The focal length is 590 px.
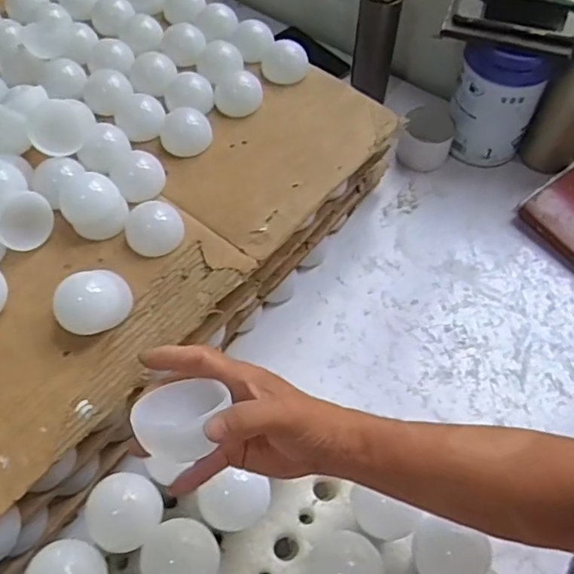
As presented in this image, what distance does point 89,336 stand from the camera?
2.015ft

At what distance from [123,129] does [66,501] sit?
1.480 ft

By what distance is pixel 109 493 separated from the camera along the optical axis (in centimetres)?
52.4

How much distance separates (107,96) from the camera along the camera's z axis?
772 millimetres

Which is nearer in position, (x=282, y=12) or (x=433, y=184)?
(x=433, y=184)

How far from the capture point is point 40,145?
0.686m

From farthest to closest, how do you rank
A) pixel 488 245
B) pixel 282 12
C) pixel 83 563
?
pixel 282 12
pixel 488 245
pixel 83 563

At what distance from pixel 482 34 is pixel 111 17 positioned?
524 mm

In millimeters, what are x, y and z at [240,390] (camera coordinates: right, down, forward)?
(-32, 72, 407)

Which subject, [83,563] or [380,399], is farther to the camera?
[380,399]

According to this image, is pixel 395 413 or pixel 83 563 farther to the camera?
pixel 395 413

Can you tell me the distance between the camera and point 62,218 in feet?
2.198

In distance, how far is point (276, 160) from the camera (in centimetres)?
75.5

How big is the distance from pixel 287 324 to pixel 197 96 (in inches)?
12.93

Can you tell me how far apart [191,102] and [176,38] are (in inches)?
5.04

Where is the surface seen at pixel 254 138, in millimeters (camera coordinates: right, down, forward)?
(-42, -197, 774)

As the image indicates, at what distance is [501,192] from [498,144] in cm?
7.5

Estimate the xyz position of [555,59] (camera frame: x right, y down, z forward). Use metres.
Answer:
(0.354, -0.300, 0.773)

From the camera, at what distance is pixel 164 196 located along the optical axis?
713mm

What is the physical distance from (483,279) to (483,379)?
0.154m

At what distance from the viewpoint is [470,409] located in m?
0.726

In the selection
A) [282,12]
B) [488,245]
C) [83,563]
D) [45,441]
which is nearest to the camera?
[83,563]

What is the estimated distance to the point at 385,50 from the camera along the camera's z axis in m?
0.918
